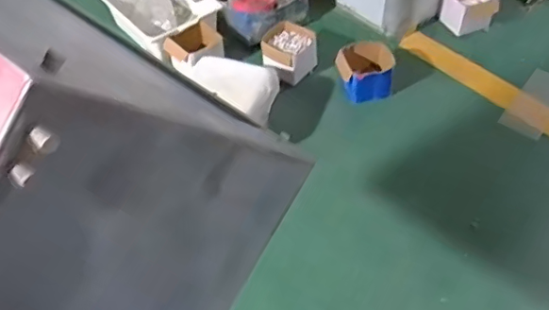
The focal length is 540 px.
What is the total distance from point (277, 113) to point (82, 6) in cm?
102.2

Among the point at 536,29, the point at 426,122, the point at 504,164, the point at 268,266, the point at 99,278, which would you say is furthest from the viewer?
the point at 536,29

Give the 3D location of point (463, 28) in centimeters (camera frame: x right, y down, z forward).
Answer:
(62.8, -41.8, 179.1)

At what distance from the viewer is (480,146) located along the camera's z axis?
149.0 centimetres

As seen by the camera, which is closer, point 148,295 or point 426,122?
point 148,295

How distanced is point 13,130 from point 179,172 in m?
0.122

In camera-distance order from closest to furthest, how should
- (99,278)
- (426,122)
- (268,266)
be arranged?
(99,278), (268,266), (426,122)

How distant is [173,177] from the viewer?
1.083ft

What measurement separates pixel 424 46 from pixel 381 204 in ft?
1.903

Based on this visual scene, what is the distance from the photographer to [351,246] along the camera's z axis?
1269 millimetres

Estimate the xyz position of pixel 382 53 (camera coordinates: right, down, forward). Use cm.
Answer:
(32.6, -30.6, 163.0)

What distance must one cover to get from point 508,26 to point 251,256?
1.757 m

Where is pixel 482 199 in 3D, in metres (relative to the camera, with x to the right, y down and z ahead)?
(0.539, 0.116, 1.397)

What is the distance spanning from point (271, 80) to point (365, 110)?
12.83 inches

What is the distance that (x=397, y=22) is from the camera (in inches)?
70.54

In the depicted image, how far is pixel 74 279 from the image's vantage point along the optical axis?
308 millimetres

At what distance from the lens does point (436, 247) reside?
4.611 ft

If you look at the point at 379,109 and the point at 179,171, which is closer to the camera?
the point at 179,171

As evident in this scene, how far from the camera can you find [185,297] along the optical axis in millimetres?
436

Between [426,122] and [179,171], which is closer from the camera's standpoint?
[179,171]

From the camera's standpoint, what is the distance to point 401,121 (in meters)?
1.621

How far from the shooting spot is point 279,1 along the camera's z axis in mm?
1793

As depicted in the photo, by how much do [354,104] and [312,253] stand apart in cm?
55.2
